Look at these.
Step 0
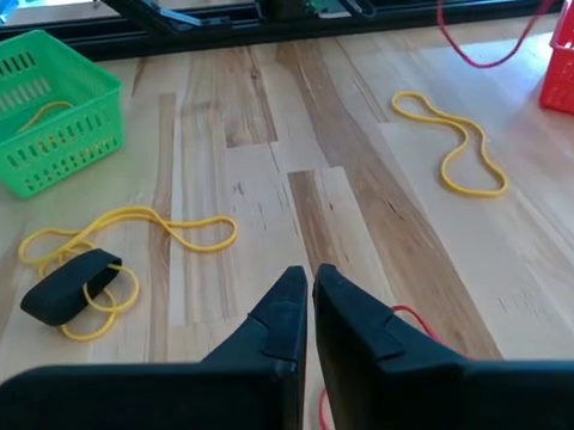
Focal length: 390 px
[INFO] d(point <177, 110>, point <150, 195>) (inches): 4
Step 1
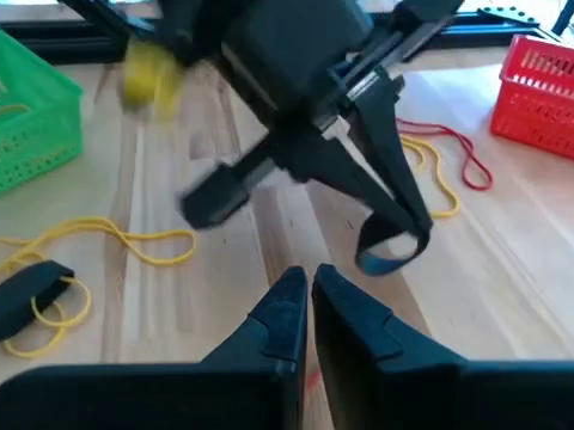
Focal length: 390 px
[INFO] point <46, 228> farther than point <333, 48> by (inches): 4
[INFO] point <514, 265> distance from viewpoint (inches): 10
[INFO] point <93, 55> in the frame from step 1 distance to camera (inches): 16
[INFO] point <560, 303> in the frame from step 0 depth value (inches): 9
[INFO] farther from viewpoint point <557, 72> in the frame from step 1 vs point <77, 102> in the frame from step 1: point <557, 72> in the frame from step 1
